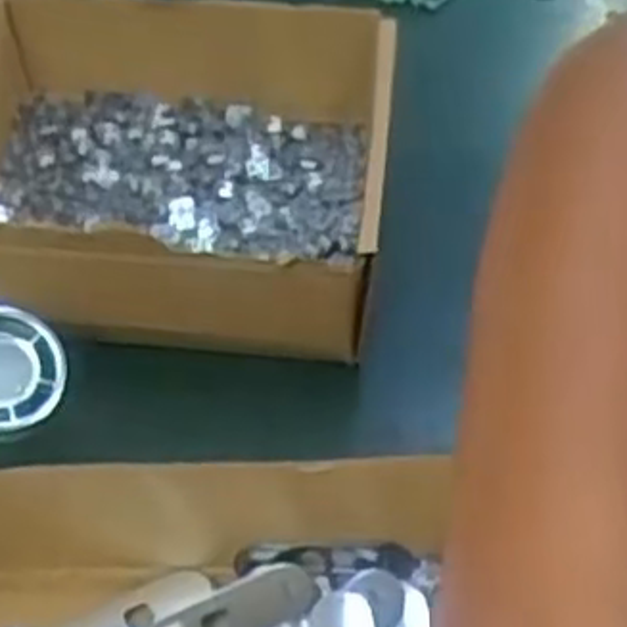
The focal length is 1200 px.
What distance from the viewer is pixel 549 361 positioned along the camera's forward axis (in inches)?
11.36

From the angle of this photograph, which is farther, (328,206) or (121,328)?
(328,206)

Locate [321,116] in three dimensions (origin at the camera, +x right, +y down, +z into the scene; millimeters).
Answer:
(3, -81, 496)

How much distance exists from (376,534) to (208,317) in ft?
0.319

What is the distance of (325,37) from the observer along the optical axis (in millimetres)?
470

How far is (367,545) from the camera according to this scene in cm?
34.4

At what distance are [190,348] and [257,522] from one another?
0.303ft

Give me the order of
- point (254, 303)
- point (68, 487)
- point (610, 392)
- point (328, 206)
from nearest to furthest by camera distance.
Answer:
1. point (610, 392)
2. point (68, 487)
3. point (254, 303)
4. point (328, 206)

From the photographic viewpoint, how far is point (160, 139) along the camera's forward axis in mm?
480

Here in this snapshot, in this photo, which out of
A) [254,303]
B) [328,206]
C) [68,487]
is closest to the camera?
[68,487]

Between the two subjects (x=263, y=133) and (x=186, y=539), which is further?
(x=263, y=133)

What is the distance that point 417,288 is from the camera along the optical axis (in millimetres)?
443

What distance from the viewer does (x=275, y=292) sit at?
1.249 feet

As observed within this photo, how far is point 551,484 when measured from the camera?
263mm

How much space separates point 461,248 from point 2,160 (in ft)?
0.605

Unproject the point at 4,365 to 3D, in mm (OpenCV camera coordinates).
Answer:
(-96, 16, 376)

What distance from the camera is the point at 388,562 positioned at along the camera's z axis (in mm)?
346

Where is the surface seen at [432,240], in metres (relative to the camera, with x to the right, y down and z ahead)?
(0.045, -0.028, 0.458)

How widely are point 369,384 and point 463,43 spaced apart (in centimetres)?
19.4

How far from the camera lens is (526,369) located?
0.945 feet

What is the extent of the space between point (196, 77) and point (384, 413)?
164 millimetres

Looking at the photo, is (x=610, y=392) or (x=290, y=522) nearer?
(x=610, y=392)

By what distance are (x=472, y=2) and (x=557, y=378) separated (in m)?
0.324
